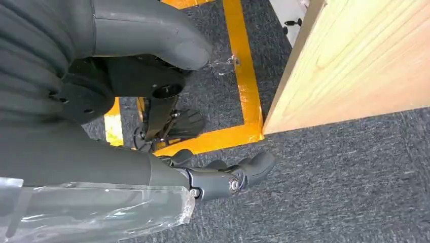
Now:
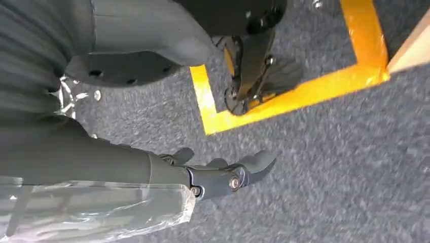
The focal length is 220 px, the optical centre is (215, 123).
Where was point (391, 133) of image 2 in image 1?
[262, 180]
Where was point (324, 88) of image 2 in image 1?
[219, 140]
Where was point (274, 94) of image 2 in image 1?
[179, 139]
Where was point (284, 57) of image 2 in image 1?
[192, 108]
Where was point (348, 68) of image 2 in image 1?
[238, 126]
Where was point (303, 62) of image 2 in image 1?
[206, 115]
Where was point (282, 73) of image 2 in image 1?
[189, 121]
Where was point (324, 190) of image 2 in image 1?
[213, 226]
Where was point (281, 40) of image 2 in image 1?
[190, 94]
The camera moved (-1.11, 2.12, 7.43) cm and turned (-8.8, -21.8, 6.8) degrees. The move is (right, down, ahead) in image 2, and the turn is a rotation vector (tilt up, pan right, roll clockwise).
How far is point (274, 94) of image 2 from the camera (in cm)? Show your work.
In image 1: (179, 139)
Lens distortion: small
Corrected for the turn = (179, 139) rotated by (8.8, 21.8, -6.8) degrees = (264, 104)
Shift in x = 264 - 274 = -10 px
Pixels from centre = 264 - 215 = 49 px
Depth = (focal length * move right - pixels from centre * move ahead) / shift = (220 * (-1.11) - 49 * 7.43) / (-10) = (-244.2 - 364.07) / (-10) = -608.27 / (-10) = 60.8 cm
